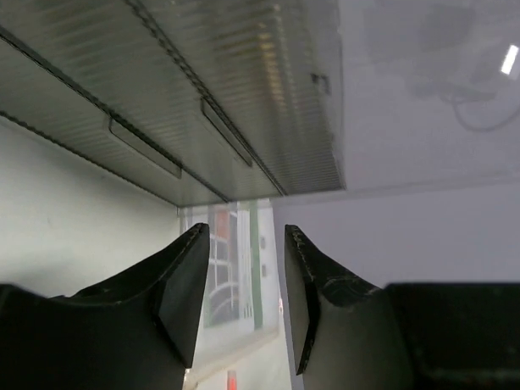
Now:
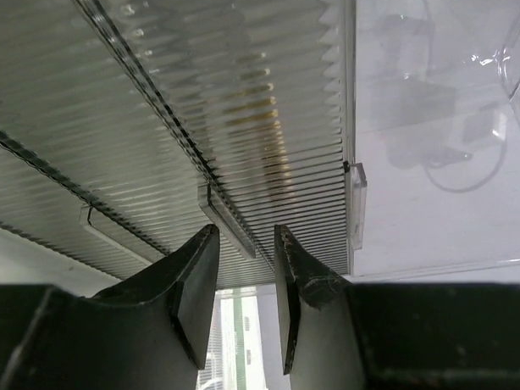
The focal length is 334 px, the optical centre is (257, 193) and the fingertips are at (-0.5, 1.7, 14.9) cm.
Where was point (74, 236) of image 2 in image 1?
[101, 146]
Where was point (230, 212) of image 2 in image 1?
[226, 125]
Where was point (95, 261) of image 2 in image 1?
[121, 170]
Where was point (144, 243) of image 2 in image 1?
[158, 154]
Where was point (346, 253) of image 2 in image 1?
[336, 167]
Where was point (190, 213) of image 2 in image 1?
[192, 125]
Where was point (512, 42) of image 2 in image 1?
out of view
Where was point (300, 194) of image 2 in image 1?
[285, 111]
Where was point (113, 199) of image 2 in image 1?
[128, 112]
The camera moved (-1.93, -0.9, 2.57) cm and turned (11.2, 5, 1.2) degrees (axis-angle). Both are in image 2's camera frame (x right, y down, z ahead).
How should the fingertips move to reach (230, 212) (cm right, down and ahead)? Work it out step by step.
Same point in image 1: (226, 125)
Lens distortion: small
Corrected for the turn = (226, 125) rotated by (-11.2, -5, -1.2) degrees = (196, 192)
Disparity in x = 196 - 230 = -34 px
Pixels from centre = 196 - 257 = -61 px
Depth = (focal length * move right - pixels from centre * move ahead) / disparity = (334 * (-1.93) - (-61) * 2.57) / (-34) = (-644.62 - (-156.77)) / (-34) = -487.85 / (-34) = 14.3 cm
Right of the camera = (x - centre x) * depth / focal length = (230 - 257) * 14.3 / 334 = -1.2 cm
Down from the camera = (y - centre y) * depth / focal length = (212 - 193) * 14.3 / 334 = 0.8 cm
Offset = (right, down, depth) - fingertips = (-1.2, 0.8, 14.3) - (-0.5, 1.7, 14.9) = (-0.7, -0.9, -0.6) cm
Between the fingers? yes
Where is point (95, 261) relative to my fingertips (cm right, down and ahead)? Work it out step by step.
Same point in image 1: (121, 170)
Lens distortion: small
Corrected for the turn = (121, 170) rotated by (-11.2, -5, -1.2) degrees = (85, 239)
Disparity in y = 239 - 261 = -22 px
Pixels from centre = 239 - 193 = 46 px
Depth = (focal length * move down - pixels from centre * move ahead) / disparity = (334 * (-0.9) - 46 * 2.57) / (-22) = (-300.6 - 118.22) / (-22) = -418.82 / (-22) = 19.0 cm
Right of the camera = (x - centre x) * depth / focal length = (95 - 257) * 19.0 / 334 = -9.2 cm
Down from the camera = (y - centre y) * depth / focal length = (261 - 193) * 19.0 / 334 = 3.9 cm
Offset = (right, down, depth) - fingertips = (-9.2, 3.9, 19.0) - (-0.5, 1.7, 14.9) = (-8.7, 2.2, 4.1) cm
Between the fingers? no
